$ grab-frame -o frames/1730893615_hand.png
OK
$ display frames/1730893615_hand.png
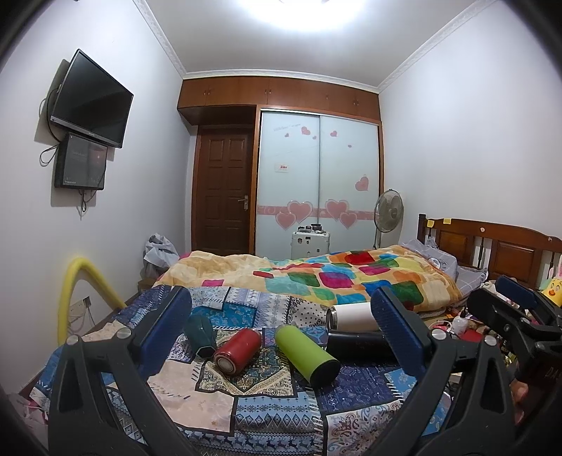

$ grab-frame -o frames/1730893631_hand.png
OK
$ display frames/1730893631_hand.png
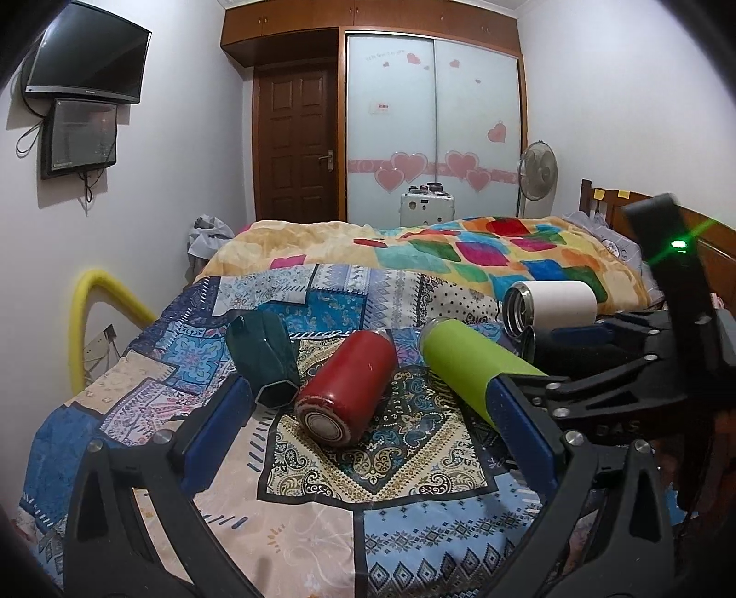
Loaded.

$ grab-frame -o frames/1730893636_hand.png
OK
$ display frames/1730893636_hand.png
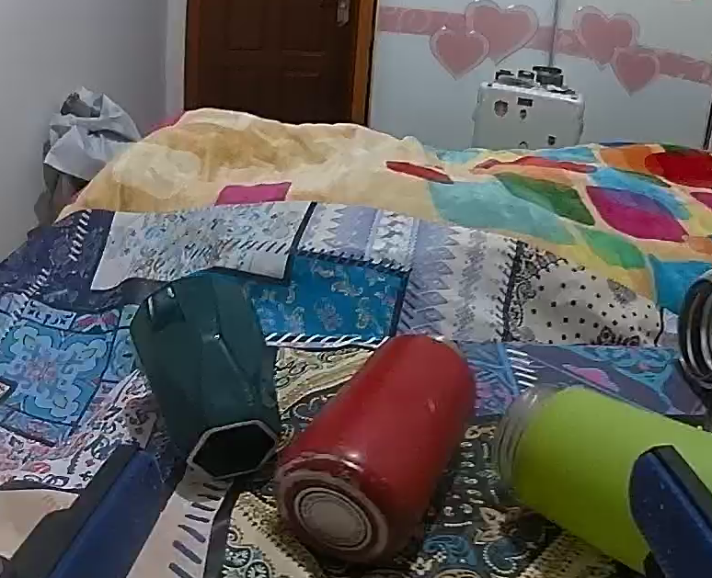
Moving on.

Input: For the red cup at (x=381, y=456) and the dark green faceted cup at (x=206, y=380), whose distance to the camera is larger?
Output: dark green faceted cup
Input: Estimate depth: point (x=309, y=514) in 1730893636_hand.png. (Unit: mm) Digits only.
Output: 207
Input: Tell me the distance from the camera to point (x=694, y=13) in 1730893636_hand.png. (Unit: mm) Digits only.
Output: 1820
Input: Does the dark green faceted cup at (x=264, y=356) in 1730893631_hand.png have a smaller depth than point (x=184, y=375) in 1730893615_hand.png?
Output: Yes
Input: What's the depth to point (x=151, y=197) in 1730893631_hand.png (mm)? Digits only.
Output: 1107
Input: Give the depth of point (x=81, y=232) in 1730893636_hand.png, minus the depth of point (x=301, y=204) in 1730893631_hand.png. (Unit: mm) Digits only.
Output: -1996
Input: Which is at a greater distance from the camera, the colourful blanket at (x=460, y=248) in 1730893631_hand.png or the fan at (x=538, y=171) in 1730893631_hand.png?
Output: fan
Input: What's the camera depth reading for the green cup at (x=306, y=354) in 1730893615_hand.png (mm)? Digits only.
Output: 342
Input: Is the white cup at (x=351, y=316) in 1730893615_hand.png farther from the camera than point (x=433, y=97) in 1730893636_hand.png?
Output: No
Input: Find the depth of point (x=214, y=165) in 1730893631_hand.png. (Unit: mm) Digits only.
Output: 1813
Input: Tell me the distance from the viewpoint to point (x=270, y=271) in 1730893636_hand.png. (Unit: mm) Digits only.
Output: 566
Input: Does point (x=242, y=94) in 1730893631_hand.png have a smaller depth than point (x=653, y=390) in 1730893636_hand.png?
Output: No
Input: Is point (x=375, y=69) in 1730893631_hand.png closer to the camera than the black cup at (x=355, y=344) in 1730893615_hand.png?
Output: No
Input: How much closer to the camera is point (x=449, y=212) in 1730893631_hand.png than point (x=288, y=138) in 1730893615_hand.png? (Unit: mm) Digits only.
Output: 559
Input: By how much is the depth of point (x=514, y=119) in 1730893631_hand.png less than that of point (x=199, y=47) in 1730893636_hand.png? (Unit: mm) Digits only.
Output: 810
